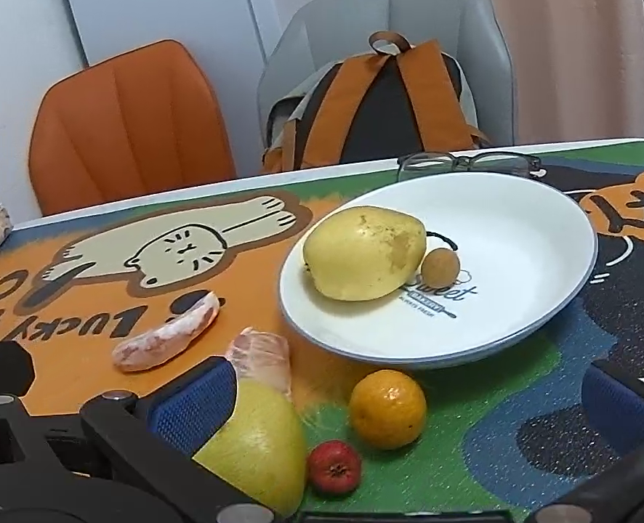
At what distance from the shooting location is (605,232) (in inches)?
14.34

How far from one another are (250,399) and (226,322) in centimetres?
16.3

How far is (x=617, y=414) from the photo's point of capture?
10.1 centimetres

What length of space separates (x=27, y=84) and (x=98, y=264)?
0.813 m

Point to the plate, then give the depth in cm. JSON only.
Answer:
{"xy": [544, 254], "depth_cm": 34.1}

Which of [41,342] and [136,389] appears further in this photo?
[41,342]

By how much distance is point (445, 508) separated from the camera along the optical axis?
0.751 ft

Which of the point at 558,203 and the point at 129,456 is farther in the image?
the point at 558,203

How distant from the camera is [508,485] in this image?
0.227m

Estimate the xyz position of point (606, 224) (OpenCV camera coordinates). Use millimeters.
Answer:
(215, -27, 371)

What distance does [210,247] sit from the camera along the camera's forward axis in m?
0.517

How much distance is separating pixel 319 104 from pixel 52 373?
59.8 cm

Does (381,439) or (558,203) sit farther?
(558,203)

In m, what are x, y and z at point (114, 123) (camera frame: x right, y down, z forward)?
(-0.490, -0.310, 1.167)

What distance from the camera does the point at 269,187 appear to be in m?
0.603

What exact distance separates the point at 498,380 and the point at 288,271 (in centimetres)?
15.7

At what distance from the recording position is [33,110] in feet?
3.662

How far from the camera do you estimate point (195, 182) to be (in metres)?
1.183
